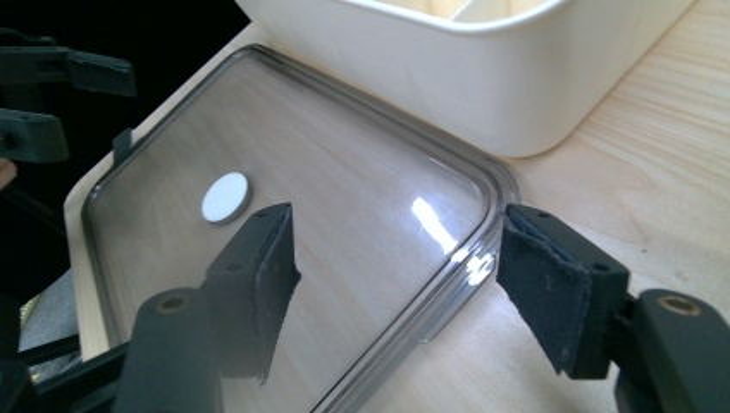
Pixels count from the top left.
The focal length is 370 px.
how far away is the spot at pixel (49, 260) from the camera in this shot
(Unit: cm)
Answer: 118.4 cm
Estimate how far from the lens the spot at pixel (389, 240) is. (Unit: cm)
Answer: 17.4 cm
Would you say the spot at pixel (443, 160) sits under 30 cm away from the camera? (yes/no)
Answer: Yes
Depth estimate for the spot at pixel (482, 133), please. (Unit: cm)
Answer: 16.0 cm
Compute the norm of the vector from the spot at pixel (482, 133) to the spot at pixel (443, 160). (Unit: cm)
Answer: 2.7 cm
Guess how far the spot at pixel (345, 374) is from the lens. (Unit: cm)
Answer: 15.1 cm
